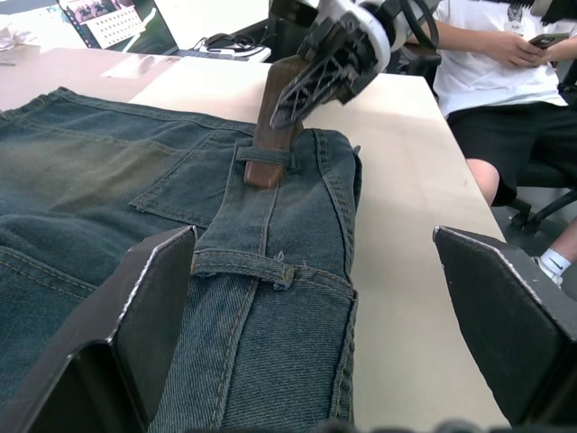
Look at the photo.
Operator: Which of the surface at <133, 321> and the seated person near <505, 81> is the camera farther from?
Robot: The seated person near <505, 81>.
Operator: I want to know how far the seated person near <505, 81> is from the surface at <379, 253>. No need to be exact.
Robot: 99 cm.
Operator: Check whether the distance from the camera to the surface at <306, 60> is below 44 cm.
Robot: Yes.
